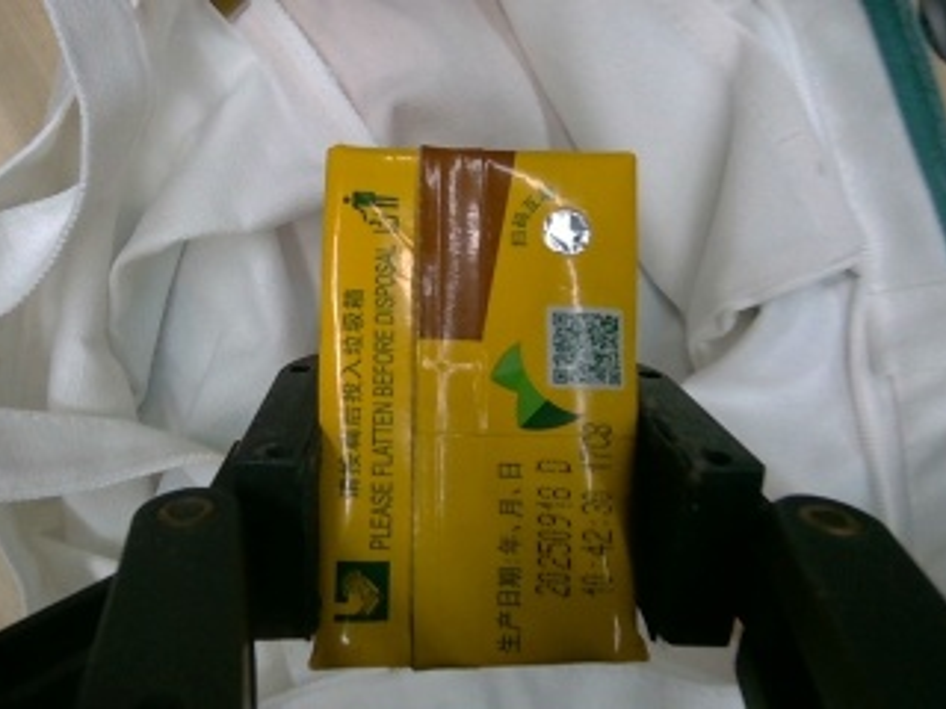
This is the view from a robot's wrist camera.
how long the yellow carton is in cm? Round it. 6 cm.
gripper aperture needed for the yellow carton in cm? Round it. 4 cm.
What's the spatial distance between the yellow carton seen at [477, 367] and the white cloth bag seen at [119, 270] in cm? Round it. 12 cm.
